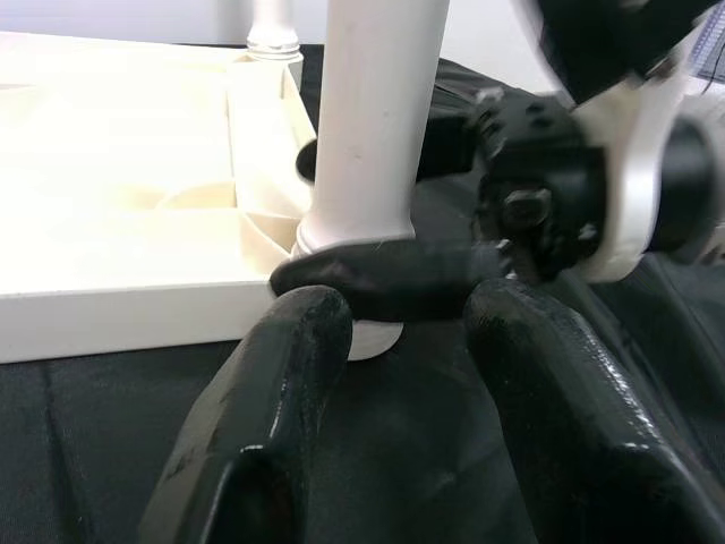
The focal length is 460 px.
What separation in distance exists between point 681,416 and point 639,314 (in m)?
0.064

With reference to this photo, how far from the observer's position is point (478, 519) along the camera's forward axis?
0.151 m

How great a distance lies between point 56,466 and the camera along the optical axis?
0.143 metres

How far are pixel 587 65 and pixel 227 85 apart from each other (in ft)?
0.998

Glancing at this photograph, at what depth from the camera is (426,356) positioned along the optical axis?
8.06 inches

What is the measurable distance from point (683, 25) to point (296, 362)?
0.346ft

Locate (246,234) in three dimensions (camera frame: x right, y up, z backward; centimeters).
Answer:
(-5.1, 1.6, -19.8)

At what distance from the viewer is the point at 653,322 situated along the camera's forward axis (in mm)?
241

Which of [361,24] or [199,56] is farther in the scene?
[199,56]

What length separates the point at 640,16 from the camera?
0.320 feet

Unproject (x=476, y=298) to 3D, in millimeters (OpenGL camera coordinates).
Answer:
(23, -5, -97)

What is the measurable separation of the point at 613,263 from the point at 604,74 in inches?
2.12

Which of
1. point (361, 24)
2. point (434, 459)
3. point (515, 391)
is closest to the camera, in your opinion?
point (515, 391)

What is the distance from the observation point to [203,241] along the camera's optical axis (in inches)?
7.99

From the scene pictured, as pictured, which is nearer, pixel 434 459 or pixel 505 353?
pixel 505 353

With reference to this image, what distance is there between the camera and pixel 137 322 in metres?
0.167

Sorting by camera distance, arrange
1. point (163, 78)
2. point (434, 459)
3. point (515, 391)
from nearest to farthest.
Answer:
point (515, 391) < point (434, 459) < point (163, 78)

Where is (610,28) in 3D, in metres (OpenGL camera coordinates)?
(0.052, 0.052, -0.099)

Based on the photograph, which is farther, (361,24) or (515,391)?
(361,24)

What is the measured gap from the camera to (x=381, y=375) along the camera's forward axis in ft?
0.634

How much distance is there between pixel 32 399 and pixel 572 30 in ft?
0.648

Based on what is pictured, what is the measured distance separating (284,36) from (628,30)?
33.0cm

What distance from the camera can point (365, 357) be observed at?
0.644 ft
